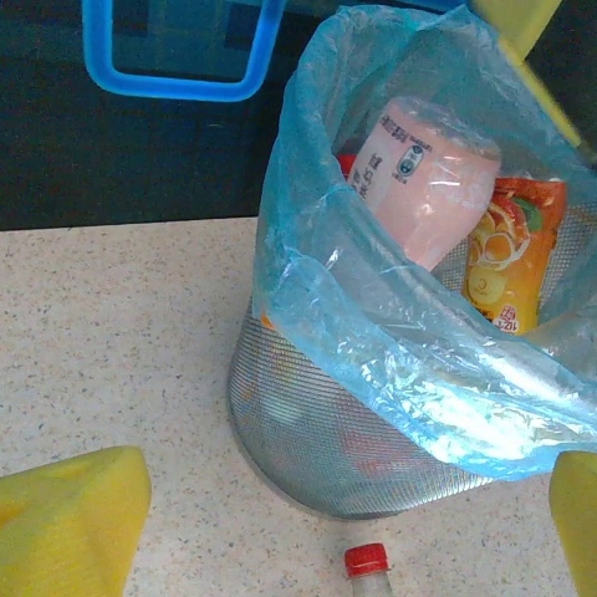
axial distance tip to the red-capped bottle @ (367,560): 15 cm
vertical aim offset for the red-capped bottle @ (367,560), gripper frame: down by 24 cm
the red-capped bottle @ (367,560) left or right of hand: right
